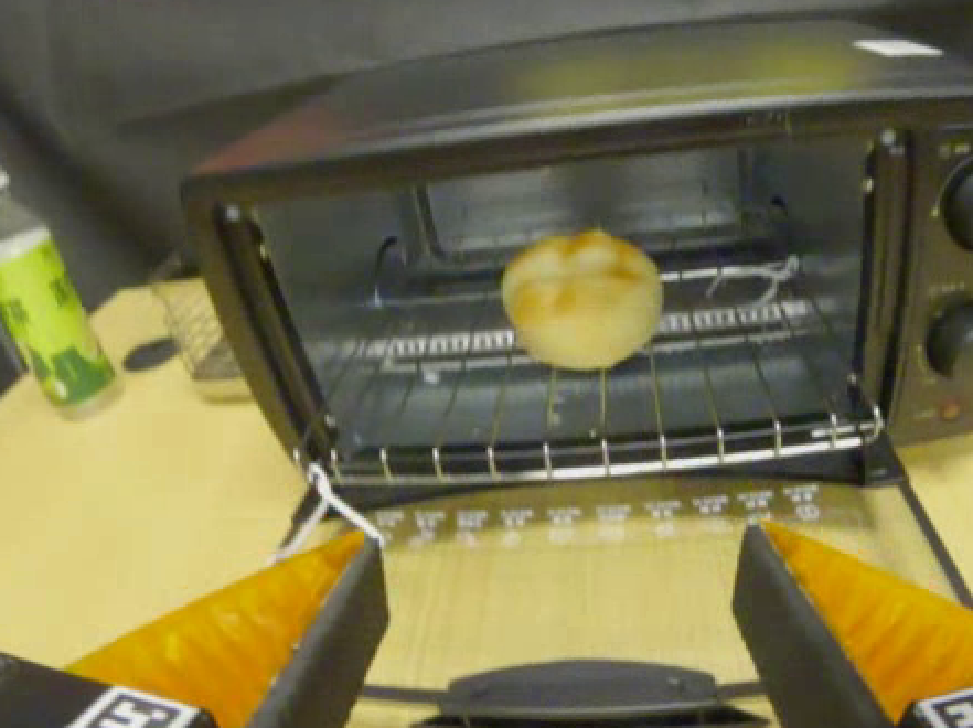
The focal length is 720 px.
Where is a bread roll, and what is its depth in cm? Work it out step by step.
Location: (585, 279)
Endpoints: (510, 316), (660, 287)
Span in pixels = sqrt((660 - 510)^2 + (316 - 287)^2) = 153 px
True span ≈ 6.4 cm
Depth = focal length * true span / span in pixels = 720 * 6.4 / 153 = 30.1 cm
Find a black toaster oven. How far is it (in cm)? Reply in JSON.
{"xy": [830, 201], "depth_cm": 29.1}
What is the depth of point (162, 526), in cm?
32.1
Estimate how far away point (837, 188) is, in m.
0.277
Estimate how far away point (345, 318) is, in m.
0.336
